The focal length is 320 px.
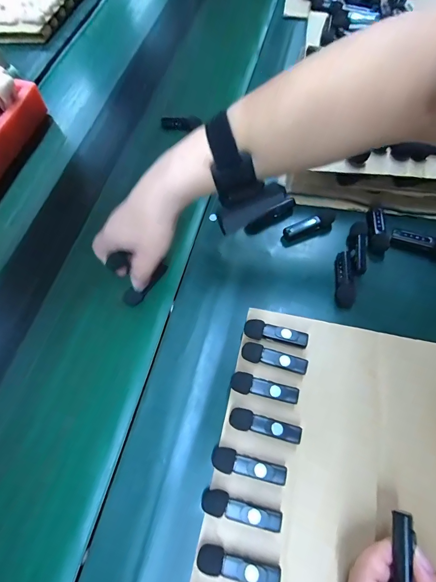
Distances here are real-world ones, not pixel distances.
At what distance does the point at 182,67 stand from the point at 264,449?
3.171ft

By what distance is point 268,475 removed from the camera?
0.861ft

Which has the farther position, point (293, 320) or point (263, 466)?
point (293, 320)

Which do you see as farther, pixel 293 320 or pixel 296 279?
pixel 296 279

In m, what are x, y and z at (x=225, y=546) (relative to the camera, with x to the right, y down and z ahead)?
(0.007, 0.209, 0.247)

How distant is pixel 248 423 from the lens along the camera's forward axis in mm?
282

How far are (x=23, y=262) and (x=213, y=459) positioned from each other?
1113 millimetres

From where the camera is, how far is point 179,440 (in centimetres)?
30.0

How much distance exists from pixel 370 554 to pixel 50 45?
94.0 centimetres

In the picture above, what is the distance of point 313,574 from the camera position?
290 millimetres

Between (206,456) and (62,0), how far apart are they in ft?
3.00

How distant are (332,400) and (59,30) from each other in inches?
34.74

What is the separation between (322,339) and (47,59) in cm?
78.9

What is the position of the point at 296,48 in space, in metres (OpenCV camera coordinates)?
(0.133, -0.406, 0.555)

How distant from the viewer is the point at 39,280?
116.2cm

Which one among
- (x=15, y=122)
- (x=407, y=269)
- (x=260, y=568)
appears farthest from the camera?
(x=15, y=122)

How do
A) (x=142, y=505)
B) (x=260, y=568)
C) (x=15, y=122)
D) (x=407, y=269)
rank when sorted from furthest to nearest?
(x=15, y=122), (x=407, y=269), (x=142, y=505), (x=260, y=568)

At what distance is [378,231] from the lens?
0.37 metres

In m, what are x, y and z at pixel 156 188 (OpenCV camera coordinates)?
(-0.054, -0.089, 0.282)

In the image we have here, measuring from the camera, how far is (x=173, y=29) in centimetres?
146.9

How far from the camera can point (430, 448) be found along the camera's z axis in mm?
292

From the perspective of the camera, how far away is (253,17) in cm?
66.2

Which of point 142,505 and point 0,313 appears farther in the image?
point 0,313
